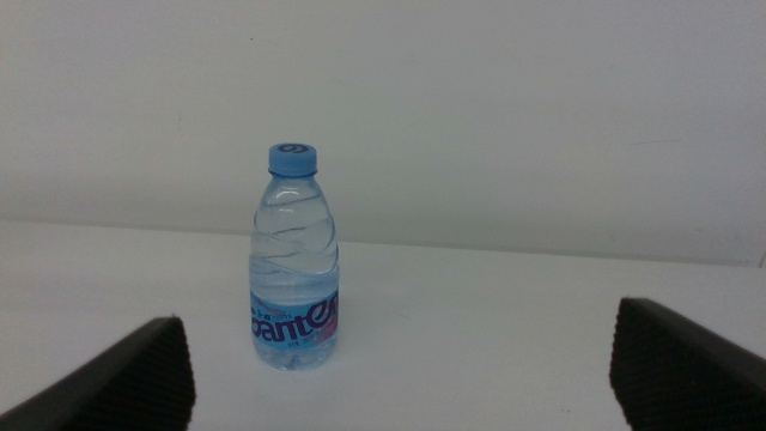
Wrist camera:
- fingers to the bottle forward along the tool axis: 23.2 cm
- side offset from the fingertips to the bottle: 6.7 cm left
